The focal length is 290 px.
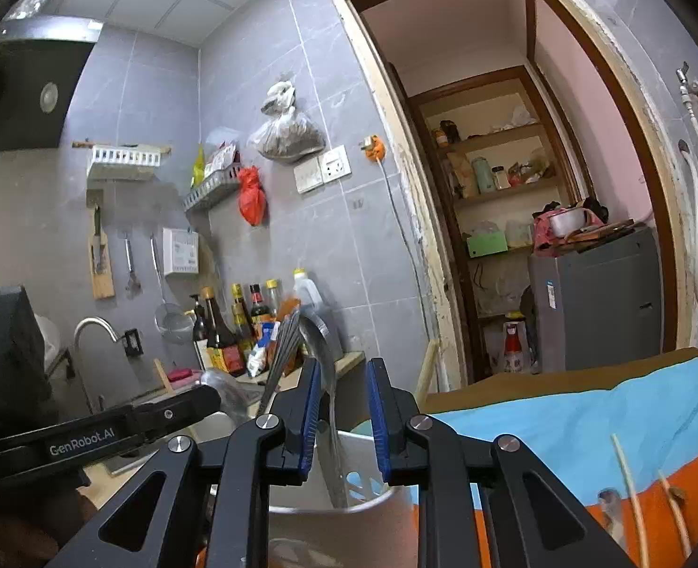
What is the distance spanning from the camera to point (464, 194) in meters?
1.725

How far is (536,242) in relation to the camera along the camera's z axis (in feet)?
4.535

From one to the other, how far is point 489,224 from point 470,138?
0.594m

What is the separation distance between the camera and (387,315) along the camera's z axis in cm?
72.1

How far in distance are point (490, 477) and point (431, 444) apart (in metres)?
0.021

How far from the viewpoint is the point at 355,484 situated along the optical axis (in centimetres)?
14.3

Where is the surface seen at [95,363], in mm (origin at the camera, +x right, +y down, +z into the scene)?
(-704, 217, 553)

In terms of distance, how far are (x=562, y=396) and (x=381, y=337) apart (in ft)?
1.705

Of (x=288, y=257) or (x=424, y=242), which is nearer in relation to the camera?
(x=424, y=242)

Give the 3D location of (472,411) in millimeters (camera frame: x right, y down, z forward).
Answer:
(144, 145, 288)

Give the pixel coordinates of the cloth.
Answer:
[578,430]

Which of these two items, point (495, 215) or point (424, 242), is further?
point (495, 215)

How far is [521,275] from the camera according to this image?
1618mm

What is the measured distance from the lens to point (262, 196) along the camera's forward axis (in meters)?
0.826

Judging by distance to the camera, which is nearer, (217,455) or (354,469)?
(217,455)

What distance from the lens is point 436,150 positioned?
1.748m

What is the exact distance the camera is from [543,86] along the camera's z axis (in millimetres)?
1207

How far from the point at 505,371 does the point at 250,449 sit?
1.692 meters
